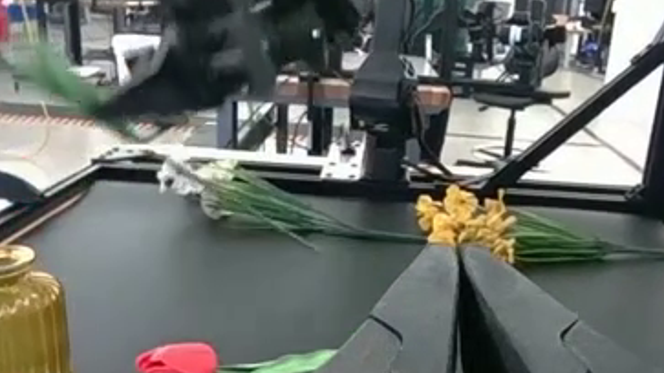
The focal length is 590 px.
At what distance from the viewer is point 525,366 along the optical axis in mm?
64

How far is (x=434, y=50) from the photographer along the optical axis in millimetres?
1936

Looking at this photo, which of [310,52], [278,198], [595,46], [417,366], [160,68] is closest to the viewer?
[417,366]

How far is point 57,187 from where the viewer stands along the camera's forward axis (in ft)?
2.364

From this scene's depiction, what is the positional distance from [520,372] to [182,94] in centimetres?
40.9

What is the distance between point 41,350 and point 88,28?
5214mm

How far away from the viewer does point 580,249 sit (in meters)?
0.610

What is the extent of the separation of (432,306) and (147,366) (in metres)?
0.335

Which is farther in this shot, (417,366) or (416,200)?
(416,200)

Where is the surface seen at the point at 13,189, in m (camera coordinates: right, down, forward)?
(-0.330, 0.002, 0.665)

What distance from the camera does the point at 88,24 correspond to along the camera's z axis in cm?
505.9

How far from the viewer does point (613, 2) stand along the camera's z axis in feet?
14.645

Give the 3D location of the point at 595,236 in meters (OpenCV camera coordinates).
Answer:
(0.308, 0.059, 0.662)

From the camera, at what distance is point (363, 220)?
695mm

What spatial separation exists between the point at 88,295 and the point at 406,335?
498mm

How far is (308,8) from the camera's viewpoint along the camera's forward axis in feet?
1.671

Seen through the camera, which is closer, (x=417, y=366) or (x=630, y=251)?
(x=417, y=366)

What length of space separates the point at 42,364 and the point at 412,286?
13.56 inches

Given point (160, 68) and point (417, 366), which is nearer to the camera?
point (417, 366)

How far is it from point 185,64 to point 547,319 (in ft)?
1.321

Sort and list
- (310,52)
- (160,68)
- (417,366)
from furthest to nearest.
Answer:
1. (310,52)
2. (160,68)
3. (417,366)

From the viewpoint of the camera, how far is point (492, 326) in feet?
0.253

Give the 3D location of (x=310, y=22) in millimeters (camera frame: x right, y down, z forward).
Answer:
(-17, -141, 514)
